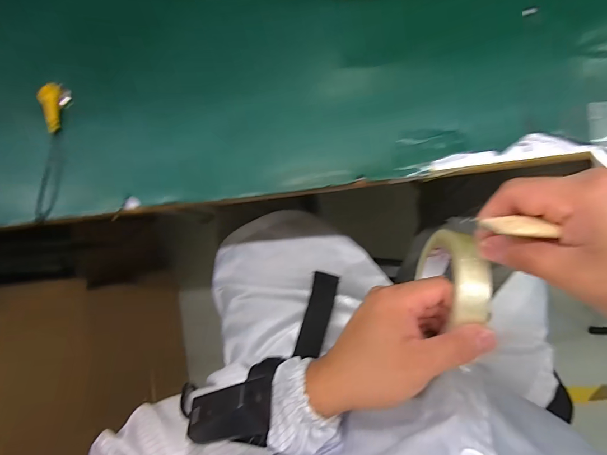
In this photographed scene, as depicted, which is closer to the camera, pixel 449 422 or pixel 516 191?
pixel 516 191

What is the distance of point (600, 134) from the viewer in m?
0.275

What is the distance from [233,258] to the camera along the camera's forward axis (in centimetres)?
47.5

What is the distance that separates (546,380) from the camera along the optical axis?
15.51 inches

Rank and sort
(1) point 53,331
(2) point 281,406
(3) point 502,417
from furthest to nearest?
(1) point 53,331, (3) point 502,417, (2) point 281,406

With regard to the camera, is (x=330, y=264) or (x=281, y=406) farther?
(x=330, y=264)

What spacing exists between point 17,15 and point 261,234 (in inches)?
12.86

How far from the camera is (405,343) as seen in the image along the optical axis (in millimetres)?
234

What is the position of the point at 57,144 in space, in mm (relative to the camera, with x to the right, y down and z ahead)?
(-223, -75, 309)

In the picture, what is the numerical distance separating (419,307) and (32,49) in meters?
0.407

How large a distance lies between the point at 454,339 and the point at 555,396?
10.65 inches

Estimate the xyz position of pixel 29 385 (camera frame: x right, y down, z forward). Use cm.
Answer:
(-66.2, 38.2, 82.4)

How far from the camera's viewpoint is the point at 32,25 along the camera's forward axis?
12.43 inches

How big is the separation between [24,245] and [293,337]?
90.5 cm

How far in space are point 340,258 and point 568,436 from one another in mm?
284

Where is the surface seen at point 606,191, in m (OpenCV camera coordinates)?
(0.160, -0.019, 0.179)

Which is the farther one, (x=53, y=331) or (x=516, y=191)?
(x=53, y=331)

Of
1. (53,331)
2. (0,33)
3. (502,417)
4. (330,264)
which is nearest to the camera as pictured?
(502,417)

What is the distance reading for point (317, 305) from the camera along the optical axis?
40.8 centimetres

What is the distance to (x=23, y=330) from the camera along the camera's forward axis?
29.89 inches

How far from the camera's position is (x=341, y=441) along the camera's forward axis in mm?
263

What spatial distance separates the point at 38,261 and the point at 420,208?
3.574 ft

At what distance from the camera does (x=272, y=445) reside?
9.49 inches
